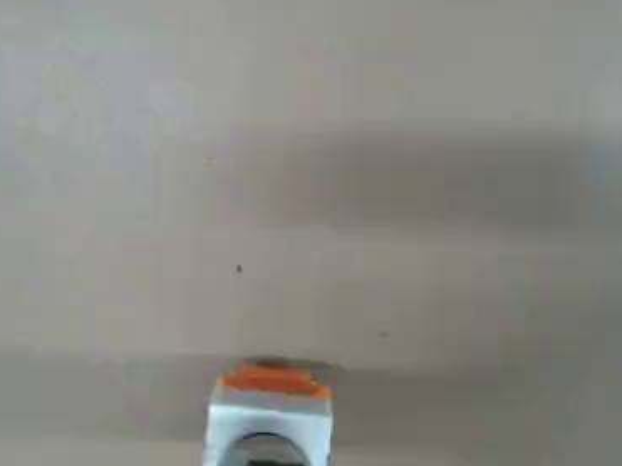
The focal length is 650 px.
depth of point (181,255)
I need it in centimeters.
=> 22.7 centimeters.
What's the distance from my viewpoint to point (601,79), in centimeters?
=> 22.0 centimeters.
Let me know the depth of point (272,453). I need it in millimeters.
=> 176 millimeters.
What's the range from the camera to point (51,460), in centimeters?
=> 23.8 centimeters.
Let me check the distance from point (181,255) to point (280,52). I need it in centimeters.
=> 7.6 centimeters.
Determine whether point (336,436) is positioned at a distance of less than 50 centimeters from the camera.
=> Yes.
